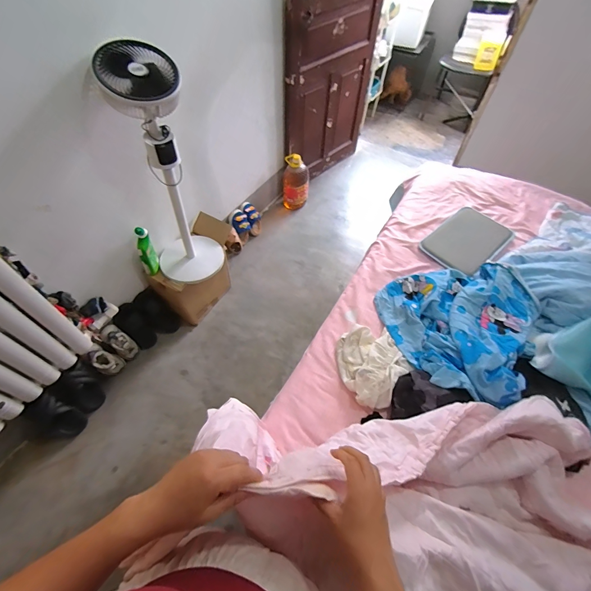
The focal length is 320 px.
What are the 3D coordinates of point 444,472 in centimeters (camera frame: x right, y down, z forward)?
(32.8, 38.9, 70.1)

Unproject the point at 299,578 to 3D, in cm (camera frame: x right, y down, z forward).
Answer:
(0.5, 36.1, 40.5)

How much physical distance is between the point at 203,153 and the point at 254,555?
5.262ft

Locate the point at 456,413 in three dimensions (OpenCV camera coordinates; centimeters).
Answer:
(38.1, 27.9, 75.3)

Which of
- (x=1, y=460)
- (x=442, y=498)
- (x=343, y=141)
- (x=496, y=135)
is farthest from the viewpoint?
(x=343, y=141)

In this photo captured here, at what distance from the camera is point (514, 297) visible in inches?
39.30

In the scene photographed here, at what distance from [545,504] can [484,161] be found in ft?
7.38

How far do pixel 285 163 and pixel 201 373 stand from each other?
145.5cm

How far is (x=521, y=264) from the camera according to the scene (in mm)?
1113

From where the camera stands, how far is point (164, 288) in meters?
1.49

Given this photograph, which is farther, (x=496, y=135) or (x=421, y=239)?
(x=496, y=135)

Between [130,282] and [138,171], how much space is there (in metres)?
0.49

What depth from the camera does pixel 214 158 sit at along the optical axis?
162.6 cm

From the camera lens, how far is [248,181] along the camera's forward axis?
192.7 cm

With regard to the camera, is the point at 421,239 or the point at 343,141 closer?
the point at 421,239

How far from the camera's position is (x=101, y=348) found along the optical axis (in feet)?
4.51

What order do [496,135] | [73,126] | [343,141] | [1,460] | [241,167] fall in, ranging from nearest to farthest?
[73,126]
[1,460]
[241,167]
[496,135]
[343,141]

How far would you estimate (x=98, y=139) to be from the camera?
1032 mm

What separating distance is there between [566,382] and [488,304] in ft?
0.94

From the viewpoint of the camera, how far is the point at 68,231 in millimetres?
1076

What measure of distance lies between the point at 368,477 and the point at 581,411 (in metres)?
0.84

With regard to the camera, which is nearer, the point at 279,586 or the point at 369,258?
the point at 279,586

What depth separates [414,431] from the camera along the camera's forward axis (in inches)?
28.86
